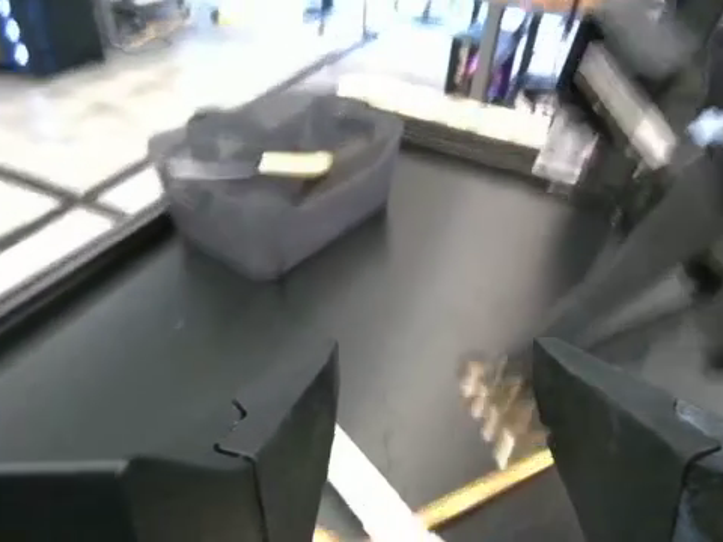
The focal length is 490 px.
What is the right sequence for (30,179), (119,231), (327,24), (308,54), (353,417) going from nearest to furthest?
(353,417)
(119,231)
(30,179)
(308,54)
(327,24)

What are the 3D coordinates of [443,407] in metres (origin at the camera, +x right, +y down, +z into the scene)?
(0.053, 0.088, 0.310)

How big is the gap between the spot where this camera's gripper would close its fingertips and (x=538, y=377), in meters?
0.022

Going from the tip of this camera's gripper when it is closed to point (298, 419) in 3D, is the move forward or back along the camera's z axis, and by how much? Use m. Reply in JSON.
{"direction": "back", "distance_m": 0.035}

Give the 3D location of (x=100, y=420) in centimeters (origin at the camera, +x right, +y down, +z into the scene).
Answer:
(-15.4, 8.9, 29.6)

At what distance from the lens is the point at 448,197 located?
1.671 ft

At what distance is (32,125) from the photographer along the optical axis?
2.438 meters

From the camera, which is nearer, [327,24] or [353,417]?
[353,417]

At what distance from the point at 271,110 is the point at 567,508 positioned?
442mm

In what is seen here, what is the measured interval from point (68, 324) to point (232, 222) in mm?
134

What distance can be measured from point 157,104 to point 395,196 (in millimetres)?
2604

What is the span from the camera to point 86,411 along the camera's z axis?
0.986 ft

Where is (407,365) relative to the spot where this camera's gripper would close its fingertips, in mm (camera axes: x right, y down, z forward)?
(15, 45, 229)

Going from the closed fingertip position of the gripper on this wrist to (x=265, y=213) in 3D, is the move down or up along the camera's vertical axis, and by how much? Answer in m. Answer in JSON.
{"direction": "up", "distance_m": 0.062}

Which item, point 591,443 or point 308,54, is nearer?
point 591,443

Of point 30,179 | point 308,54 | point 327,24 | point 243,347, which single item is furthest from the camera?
point 327,24

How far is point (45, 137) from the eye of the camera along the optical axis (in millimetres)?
2351

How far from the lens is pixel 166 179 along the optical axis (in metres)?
0.394

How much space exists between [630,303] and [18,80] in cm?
352.7

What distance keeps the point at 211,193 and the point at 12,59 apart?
3259 millimetres

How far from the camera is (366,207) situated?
1.508 ft

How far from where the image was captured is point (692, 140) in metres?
0.150

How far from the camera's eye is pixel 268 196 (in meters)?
0.353

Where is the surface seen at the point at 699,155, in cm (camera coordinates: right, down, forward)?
(10.1, -3.4, 13.8)

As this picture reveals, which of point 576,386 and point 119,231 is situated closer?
point 576,386

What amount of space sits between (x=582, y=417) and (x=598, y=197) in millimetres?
497

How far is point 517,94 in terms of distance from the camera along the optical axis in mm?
2329
